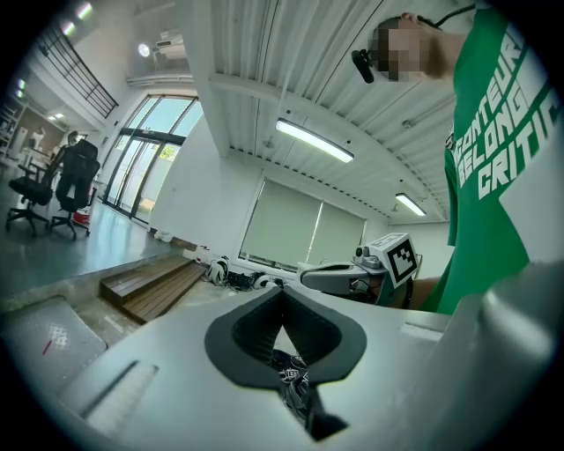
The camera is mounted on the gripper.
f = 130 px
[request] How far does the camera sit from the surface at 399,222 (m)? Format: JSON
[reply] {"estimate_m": 3.691}
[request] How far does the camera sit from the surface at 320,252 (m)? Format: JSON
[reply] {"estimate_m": 3.648}
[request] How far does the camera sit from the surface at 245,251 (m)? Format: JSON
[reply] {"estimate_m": 3.212}
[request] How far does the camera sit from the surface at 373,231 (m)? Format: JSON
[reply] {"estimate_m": 3.965}
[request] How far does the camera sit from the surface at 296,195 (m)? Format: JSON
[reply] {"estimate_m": 3.541}
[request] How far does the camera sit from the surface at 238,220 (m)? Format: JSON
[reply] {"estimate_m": 3.033}
